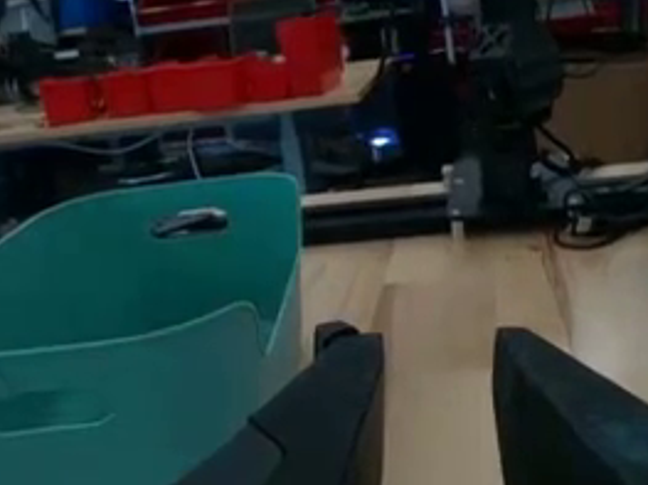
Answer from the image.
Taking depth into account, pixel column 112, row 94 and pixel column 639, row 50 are 1.55 metres apart.
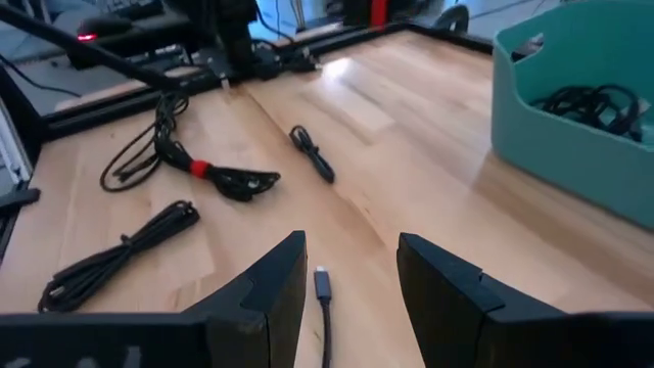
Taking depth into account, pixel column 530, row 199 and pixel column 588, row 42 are 0.20 metres apart.
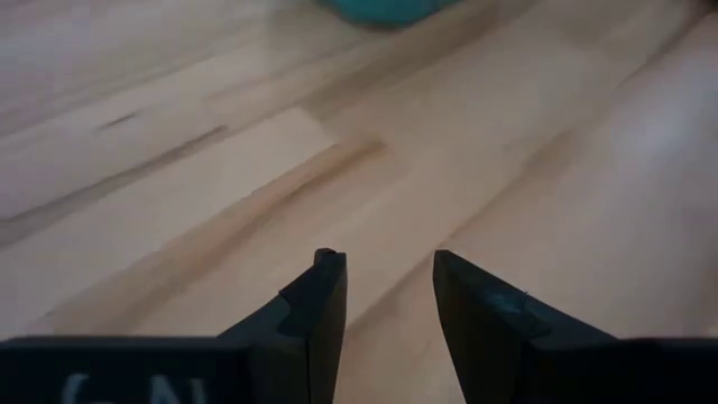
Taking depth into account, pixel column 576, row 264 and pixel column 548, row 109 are 0.13 metres apart.
